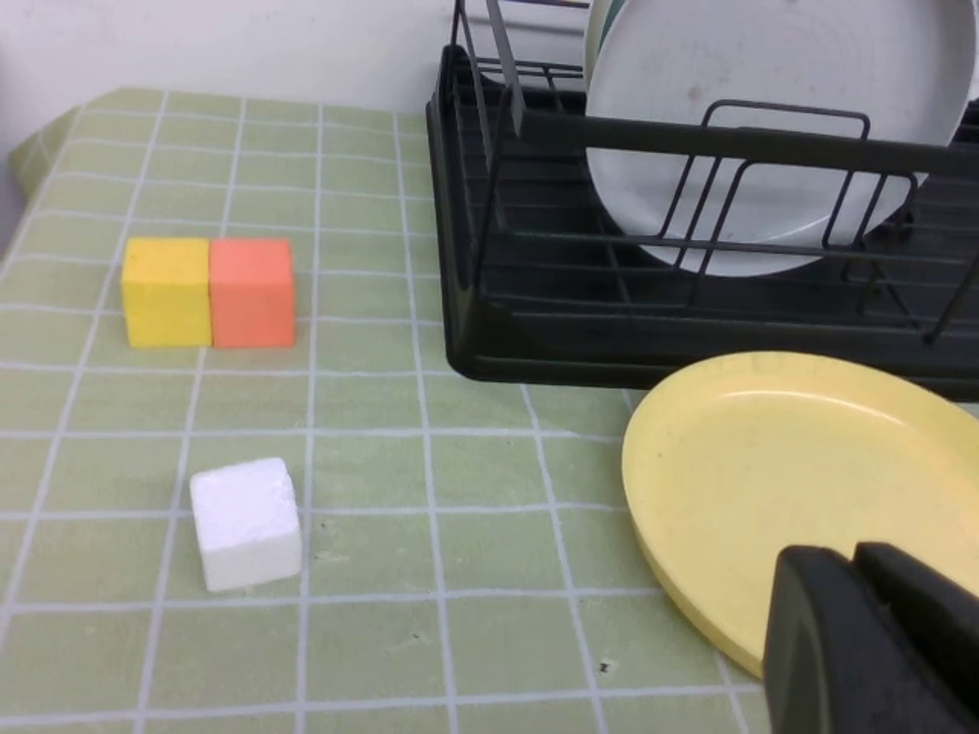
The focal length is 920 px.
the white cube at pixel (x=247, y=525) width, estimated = 36 millimeters
